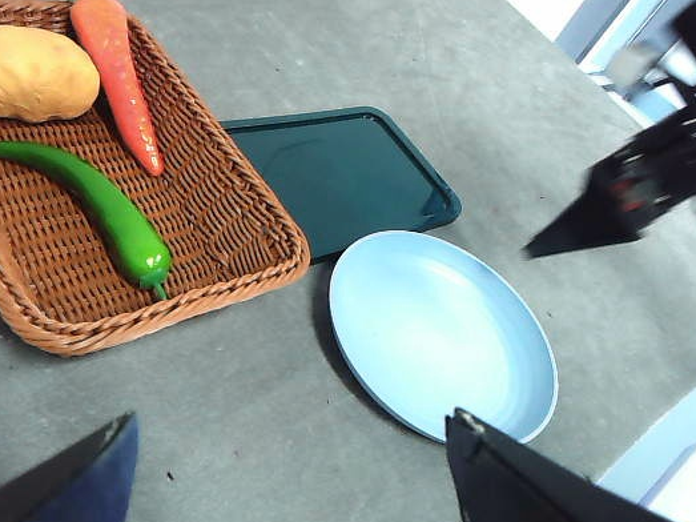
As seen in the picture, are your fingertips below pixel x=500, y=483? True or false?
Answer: false
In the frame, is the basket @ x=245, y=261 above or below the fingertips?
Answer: above
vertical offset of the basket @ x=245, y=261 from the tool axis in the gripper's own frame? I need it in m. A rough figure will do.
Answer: down 0.05 m
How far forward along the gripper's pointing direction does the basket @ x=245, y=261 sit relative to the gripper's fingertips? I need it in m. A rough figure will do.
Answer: about 0.30 m
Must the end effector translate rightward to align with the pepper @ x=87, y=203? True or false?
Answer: false
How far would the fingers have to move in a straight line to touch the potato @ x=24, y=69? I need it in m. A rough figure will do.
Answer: about 0.37 m
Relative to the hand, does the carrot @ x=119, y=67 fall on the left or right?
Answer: left
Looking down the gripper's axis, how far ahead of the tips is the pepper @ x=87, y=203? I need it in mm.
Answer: about 283 mm
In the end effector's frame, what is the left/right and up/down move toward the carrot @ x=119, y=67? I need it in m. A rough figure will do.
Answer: left 0.13 m and up 0.08 m
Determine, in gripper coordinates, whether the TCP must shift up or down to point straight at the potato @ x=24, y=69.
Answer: up
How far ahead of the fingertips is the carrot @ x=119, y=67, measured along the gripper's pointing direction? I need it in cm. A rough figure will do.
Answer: about 36 cm
